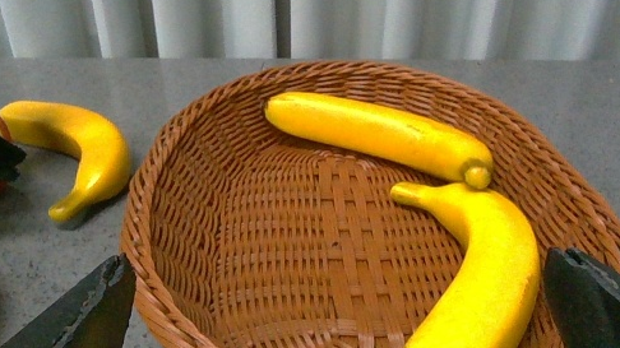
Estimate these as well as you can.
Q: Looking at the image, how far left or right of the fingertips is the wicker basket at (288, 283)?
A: left: 5 millimeters
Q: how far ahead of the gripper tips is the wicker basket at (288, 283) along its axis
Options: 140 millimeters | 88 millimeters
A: 140 millimeters
